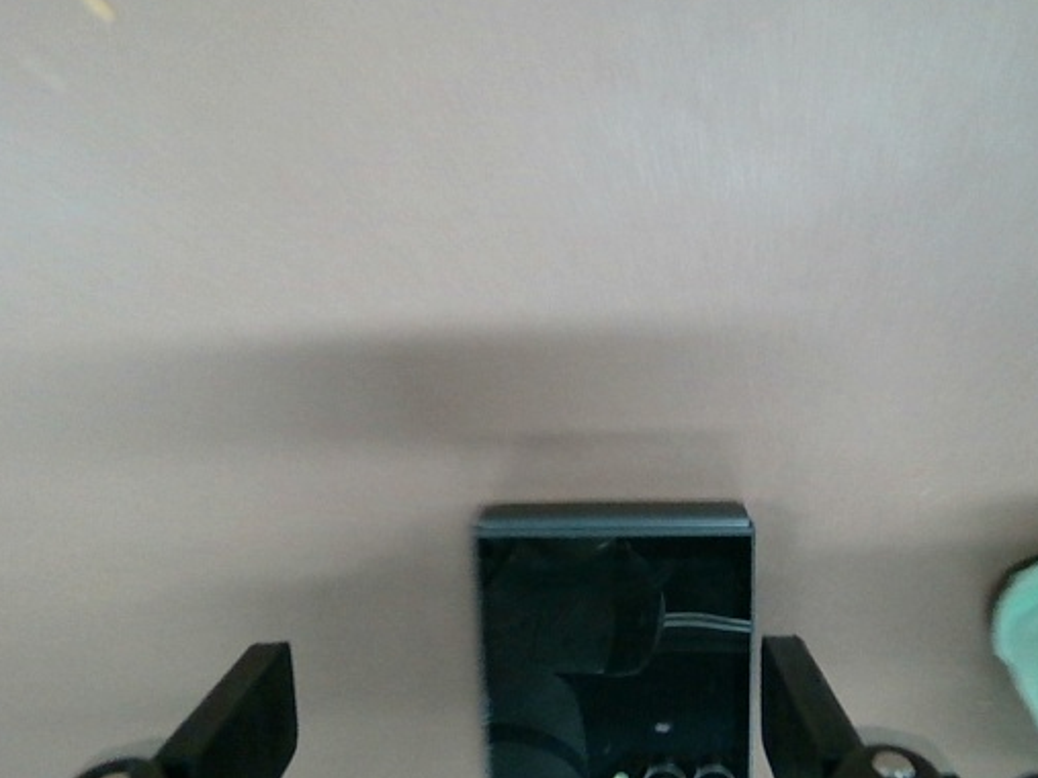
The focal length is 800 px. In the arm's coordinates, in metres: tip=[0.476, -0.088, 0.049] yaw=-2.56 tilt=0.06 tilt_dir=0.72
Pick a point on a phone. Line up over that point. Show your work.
Phone: pixel (617, 658)
Spot straight below the gripper: (542, 593)
Gap right in the image: about 0.018 m
Gap up in the image: about -0.017 m
Image right, in the arm's axes = (cos(yaw), sin(yaw)) = (cos(-2.56), sin(-2.56)) = (-0.836, -0.549)
Image up, in the arm's axes = (-sin(yaw), cos(yaw)) = (0.549, -0.836)
Move = gap right * image right + gap up * image up = 0.018 * (-0.836, -0.549) + (-0.017) * (0.549, -0.836) = (-0.024, 0.004) m
Goal = tip + move = (0.476, -0.088) + (-0.024, 0.004) = (0.452, -0.084) m
Length of the move = sqrt((-0.024)^2 + 0.004^2) = 0.024 m
Lined up already (within 0.02 m)? 0.024 >= 0.02, so no
